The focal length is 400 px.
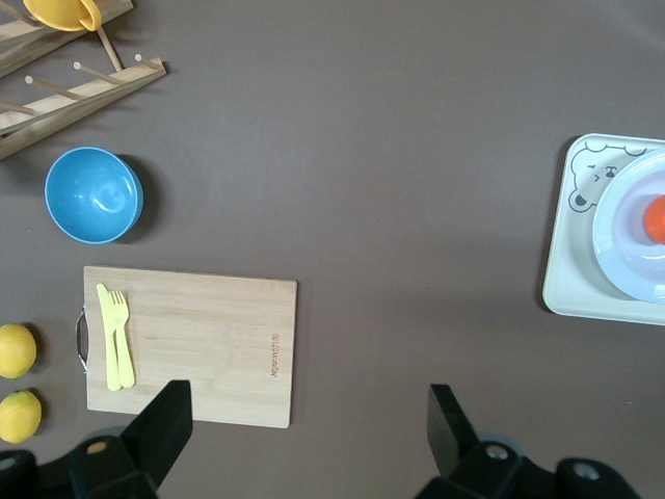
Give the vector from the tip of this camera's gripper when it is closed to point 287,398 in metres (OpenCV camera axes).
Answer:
(-0.066, 0.166, 0.470)

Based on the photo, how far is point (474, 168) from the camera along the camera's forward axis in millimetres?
587

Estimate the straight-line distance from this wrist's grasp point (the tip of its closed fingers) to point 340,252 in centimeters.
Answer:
45.1

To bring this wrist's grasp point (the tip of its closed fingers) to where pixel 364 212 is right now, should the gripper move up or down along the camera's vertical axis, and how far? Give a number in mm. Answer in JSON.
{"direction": "up", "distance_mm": 124}

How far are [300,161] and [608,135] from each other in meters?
0.44

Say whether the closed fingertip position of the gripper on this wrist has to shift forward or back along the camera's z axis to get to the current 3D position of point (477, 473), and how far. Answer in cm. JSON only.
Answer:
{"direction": "back", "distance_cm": 6.9}

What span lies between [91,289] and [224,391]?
26.2cm

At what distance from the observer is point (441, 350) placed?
62.5cm

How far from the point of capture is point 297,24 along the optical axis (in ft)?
1.87

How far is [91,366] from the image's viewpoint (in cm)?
64.2

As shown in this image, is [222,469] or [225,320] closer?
[225,320]

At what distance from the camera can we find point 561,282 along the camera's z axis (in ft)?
1.97

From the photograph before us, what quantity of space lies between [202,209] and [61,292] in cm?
26.9

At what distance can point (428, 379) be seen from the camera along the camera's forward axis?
63.2 cm

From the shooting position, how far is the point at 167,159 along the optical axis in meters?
0.60

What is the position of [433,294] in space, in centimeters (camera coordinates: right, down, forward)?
(14.9, 6.2, 61.4)

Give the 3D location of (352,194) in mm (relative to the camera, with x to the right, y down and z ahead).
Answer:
(25, -88, 599)

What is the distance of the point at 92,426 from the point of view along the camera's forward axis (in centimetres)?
66.6

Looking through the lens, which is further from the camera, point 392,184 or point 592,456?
point 592,456

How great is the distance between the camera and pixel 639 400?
0.62 metres

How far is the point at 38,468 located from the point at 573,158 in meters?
0.66

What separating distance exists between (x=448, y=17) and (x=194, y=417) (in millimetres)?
715

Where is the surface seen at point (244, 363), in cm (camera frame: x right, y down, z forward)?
(-14.2, 17.1, 62.8)

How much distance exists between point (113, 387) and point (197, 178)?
360 mm
